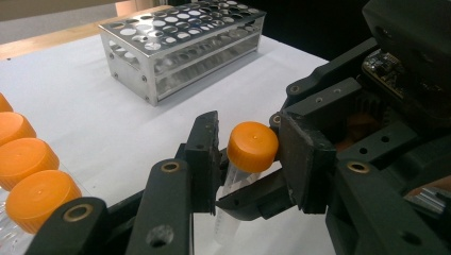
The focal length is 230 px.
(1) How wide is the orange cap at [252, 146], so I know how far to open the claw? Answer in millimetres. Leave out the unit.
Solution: 19
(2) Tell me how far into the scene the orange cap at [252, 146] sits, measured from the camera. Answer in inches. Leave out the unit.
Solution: 3.7
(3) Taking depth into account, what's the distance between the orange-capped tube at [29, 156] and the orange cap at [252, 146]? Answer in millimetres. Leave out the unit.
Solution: 90
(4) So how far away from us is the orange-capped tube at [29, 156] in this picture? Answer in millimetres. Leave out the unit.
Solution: 93
